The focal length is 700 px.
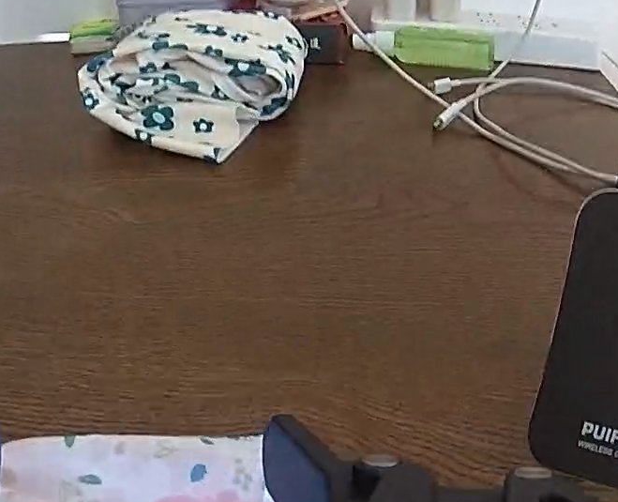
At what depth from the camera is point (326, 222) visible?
374mm

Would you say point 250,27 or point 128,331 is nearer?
point 128,331

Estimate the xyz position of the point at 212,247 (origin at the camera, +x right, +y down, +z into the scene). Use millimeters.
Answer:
(-49, -2, 352)

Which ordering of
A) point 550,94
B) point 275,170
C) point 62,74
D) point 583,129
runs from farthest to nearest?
1. point 62,74
2. point 550,94
3. point 583,129
4. point 275,170

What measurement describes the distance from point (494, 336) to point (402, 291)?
0.049 meters

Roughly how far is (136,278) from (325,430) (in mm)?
130

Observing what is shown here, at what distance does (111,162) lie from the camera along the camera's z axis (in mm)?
436

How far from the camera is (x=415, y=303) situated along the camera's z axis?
316 mm

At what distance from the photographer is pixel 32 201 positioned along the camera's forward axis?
394 millimetres

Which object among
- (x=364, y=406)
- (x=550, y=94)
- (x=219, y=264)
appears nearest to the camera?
(x=364, y=406)

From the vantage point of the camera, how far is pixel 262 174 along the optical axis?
420 millimetres

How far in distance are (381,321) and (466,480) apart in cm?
9.1

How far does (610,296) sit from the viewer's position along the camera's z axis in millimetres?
208

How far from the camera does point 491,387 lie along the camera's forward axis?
27.1cm

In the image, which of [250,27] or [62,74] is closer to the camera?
[250,27]

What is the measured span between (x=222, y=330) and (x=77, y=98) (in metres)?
0.326

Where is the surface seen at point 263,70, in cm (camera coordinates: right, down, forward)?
(-2.7, -11.8, 45.0)

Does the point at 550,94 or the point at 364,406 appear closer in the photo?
the point at 364,406

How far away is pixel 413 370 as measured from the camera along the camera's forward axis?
279 mm

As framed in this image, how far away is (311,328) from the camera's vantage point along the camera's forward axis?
299mm

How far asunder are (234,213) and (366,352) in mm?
129

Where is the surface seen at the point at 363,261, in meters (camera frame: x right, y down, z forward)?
(0.027, 0.005, 0.344)

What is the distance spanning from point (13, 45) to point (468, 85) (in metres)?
0.481
